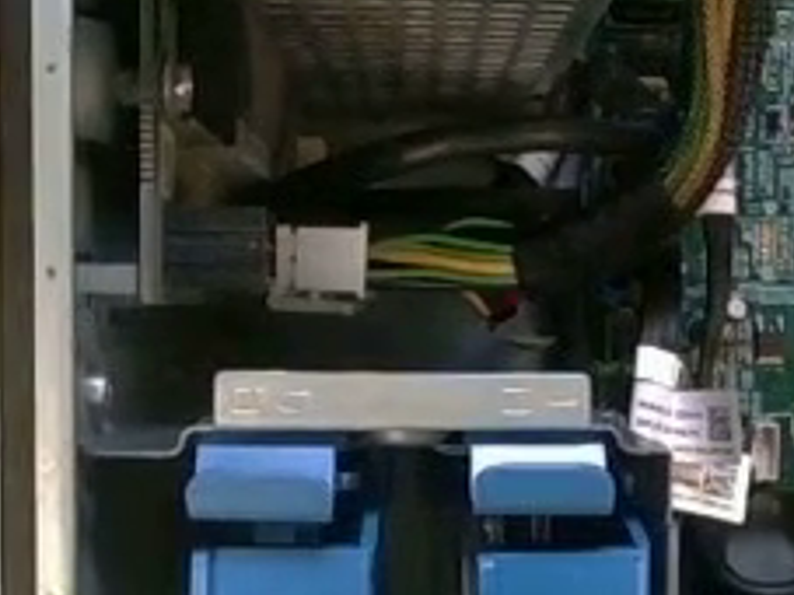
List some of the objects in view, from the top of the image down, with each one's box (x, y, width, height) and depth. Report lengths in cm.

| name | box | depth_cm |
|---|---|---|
| black cable bundle | [248, 116, 410, 90] | 21.9 |
| black cable bundle | [696, 214, 42, 174] | 24.8 |

